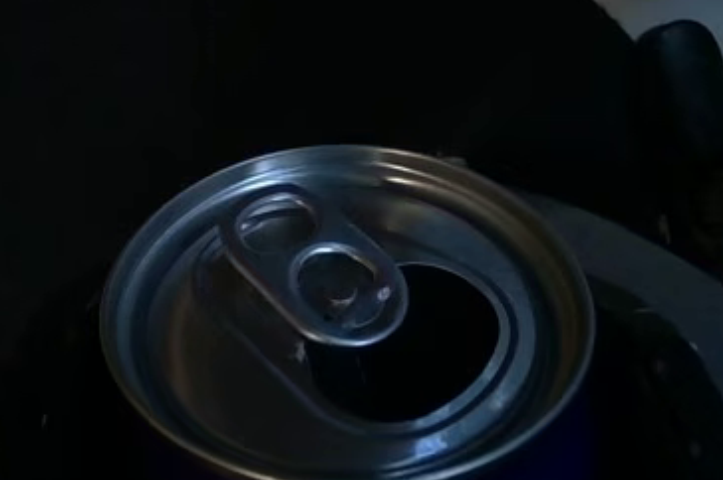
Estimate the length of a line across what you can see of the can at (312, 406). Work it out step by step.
Physical span ≈ 4.2 cm
Opposite edges: (134, 406), (584, 406)
Span in the image = 584 − 134 = 450 px
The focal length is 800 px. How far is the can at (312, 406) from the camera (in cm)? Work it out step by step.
Distance from the camera = focal length × physical span ÷ span in the image = 800 × 4.2 ÷ 450 = 7.5 cm
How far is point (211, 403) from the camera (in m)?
0.075
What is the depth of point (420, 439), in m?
0.070
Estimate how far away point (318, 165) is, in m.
0.095
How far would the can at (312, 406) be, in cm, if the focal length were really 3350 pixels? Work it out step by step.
Distance from the camera = focal length × physical span ÷ span in the image = 3350 × 4.2 ÷ 450 = 31.3 cm
